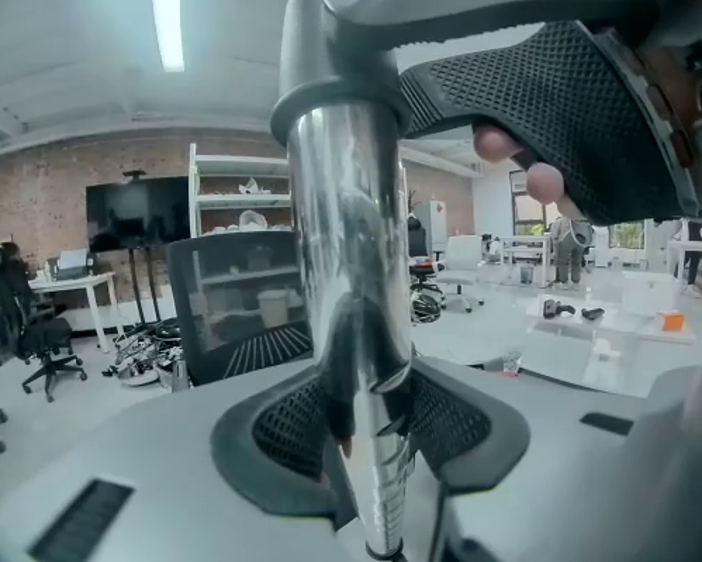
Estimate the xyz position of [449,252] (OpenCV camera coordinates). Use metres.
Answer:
(1.400, -0.383, 2.832)

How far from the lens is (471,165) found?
541.9 cm

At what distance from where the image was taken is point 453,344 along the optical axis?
175.6cm

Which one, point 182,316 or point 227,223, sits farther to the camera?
point 227,223

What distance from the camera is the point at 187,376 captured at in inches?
18.23

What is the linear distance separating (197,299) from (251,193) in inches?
88.97

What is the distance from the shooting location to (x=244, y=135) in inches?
101.08

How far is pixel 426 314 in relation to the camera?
89.89 inches

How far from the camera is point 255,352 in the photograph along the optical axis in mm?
654

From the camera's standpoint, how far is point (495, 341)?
5.514ft

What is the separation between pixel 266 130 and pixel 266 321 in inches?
128.44

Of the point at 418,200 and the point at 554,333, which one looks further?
the point at 418,200

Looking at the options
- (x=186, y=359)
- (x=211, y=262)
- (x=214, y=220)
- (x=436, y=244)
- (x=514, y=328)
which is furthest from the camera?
(x=436, y=244)

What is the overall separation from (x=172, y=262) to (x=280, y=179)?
2.86m

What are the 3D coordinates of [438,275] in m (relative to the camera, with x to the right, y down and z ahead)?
(1.128, -0.059, 2.636)

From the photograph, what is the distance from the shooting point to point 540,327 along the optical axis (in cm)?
112.5

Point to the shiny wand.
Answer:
[348,250]

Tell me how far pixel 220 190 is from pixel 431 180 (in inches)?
184.51
